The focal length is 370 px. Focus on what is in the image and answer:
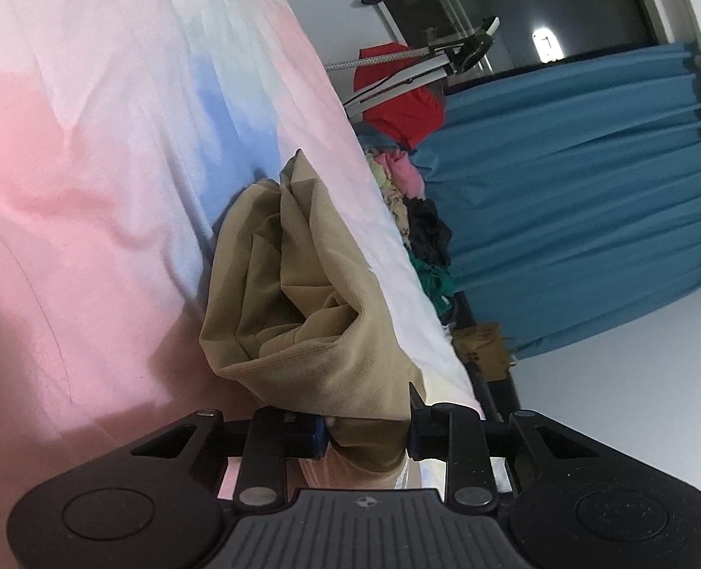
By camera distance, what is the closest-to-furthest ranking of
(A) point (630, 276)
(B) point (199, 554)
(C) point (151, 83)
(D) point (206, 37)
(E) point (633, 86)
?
1. (B) point (199, 554)
2. (C) point (151, 83)
3. (D) point (206, 37)
4. (E) point (633, 86)
5. (A) point (630, 276)

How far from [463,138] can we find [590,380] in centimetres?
147.4

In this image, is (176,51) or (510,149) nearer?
(176,51)

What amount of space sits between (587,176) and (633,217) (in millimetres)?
397

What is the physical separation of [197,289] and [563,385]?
2136 mm

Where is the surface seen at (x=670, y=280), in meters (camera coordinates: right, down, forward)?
(1.973, -0.048, 1.628)

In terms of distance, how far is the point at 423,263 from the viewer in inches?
55.38

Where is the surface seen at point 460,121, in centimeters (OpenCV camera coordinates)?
(46.0, -70.5, 142.0)

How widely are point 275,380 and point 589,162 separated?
187.3cm

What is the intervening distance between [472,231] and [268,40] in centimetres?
153.4

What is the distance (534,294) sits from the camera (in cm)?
184.3

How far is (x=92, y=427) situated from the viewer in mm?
93

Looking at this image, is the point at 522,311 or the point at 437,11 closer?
the point at 437,11

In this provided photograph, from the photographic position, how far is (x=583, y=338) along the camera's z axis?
1.92 metres

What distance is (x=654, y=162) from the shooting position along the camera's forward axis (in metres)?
1.32

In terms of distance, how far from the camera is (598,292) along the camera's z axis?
1762 mm

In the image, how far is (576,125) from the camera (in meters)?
1.34

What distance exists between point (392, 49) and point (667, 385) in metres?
2.09

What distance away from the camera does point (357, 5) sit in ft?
4.12

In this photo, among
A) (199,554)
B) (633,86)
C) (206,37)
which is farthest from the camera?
(633,86)

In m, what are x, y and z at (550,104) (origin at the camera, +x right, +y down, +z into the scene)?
(0.856, -0.801, 1.292)

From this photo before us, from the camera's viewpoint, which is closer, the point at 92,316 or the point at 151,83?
the point at 92,316

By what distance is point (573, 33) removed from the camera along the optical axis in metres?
1.24
